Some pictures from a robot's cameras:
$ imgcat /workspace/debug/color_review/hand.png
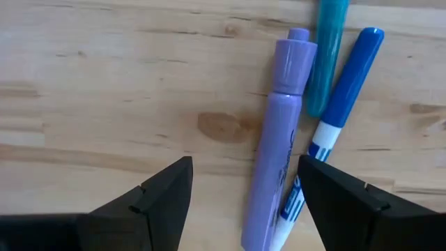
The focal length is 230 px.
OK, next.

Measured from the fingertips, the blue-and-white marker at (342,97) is 5.6 cm away.
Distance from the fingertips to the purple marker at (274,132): 2.0 cm.
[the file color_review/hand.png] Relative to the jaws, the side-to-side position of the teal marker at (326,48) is 3.5 cm right.
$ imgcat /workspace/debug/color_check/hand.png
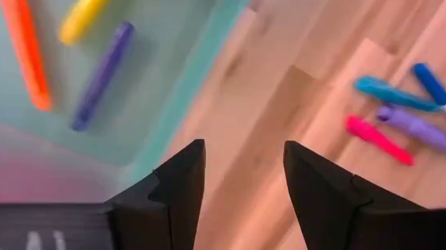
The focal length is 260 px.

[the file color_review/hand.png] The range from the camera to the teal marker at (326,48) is 10.4 cm.
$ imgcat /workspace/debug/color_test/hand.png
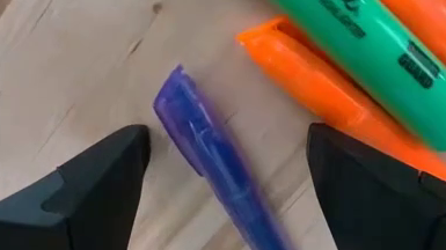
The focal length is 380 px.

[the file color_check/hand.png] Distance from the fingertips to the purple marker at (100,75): 12.7 cm.
